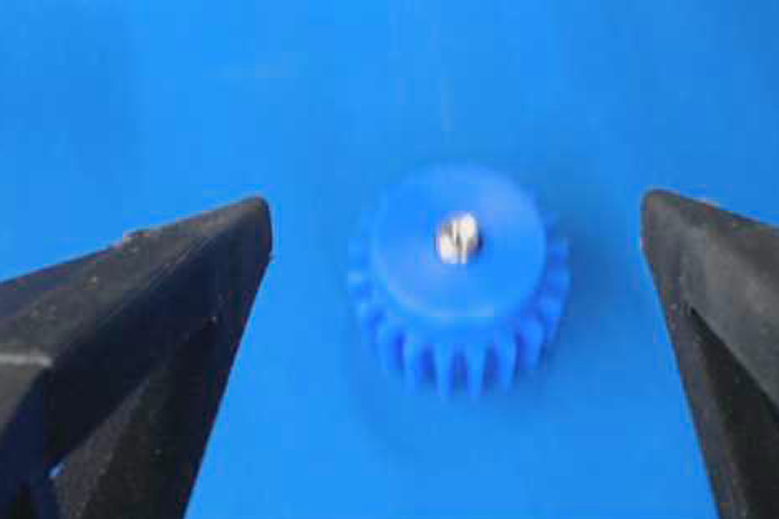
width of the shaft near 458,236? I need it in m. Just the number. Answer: 0.012
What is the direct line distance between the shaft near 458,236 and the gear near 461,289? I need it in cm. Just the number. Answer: 1.5
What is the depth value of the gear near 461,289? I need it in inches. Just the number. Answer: 11.3
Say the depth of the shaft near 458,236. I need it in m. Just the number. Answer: 0.293
